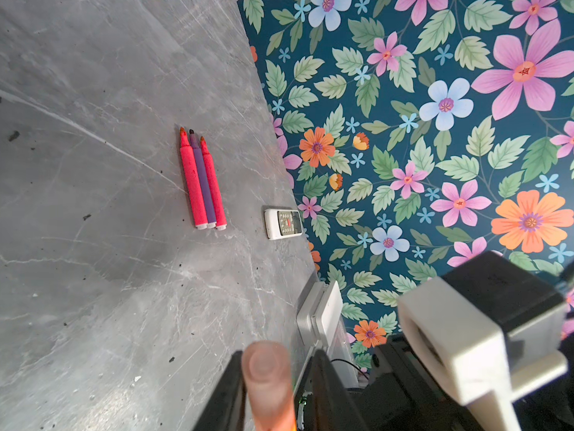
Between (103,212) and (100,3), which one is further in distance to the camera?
(100,3)

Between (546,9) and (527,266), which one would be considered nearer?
(546,9)

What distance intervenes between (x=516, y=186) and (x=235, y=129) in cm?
54.5

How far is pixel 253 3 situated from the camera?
583 millimetres

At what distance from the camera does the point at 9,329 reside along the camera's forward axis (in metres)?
0.168

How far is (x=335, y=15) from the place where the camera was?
1.746 feet

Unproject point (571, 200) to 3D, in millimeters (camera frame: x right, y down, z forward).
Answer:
(524, -26, 480)

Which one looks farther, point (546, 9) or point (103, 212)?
point (546, 9)

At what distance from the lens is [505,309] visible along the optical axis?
78mm

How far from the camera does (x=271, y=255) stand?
1.565 feet

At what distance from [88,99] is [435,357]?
0.318m

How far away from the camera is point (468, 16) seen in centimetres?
45.7

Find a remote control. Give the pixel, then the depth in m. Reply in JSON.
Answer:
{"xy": [282, 223], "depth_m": 0.508}

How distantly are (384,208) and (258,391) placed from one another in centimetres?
60.1

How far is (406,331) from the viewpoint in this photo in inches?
4.20

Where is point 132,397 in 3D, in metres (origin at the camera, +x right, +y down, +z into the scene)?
(-0.137, 0.151, 0.226)

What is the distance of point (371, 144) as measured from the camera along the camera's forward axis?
584mm

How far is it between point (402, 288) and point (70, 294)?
668 millimetres
